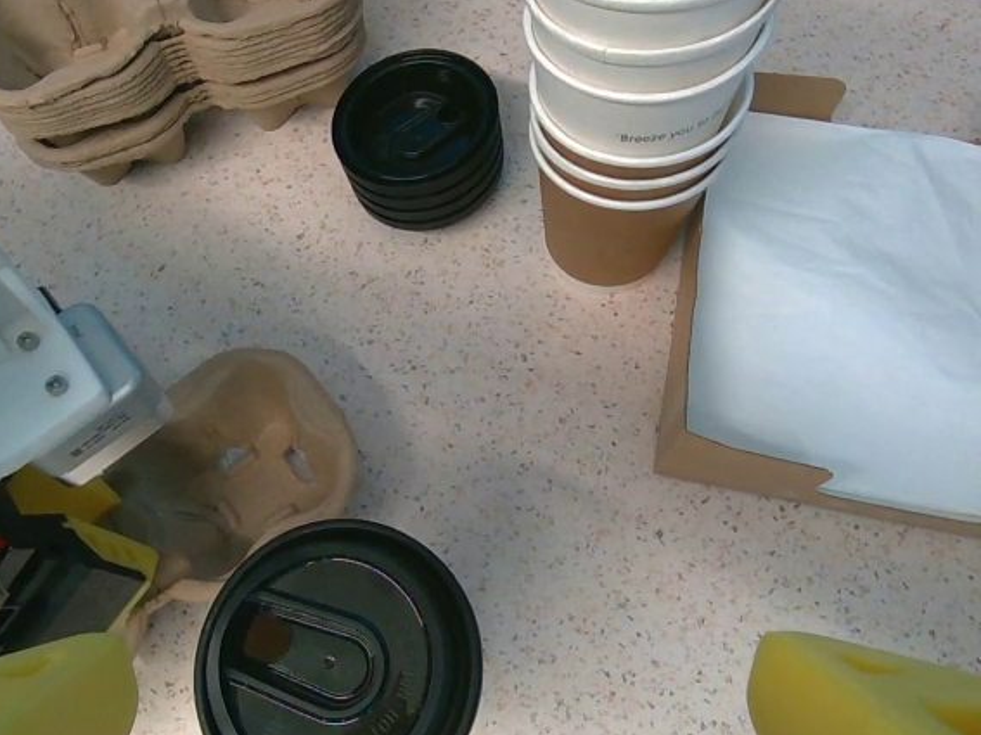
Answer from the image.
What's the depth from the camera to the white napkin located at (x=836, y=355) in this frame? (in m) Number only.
0.313

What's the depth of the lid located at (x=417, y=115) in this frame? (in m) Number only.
0.378

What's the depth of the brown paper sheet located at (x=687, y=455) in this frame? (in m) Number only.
0.296

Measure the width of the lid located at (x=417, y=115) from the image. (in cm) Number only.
8.8

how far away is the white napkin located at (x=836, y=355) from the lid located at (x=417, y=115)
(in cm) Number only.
25.0

